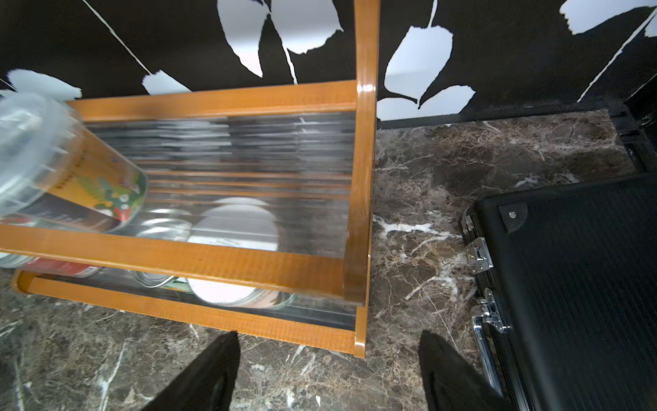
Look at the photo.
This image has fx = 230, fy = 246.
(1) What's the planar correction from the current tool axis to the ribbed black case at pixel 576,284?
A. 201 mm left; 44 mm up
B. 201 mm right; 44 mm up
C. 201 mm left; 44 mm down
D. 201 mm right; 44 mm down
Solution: D.
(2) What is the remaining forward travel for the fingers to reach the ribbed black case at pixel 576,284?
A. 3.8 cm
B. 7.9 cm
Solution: B.
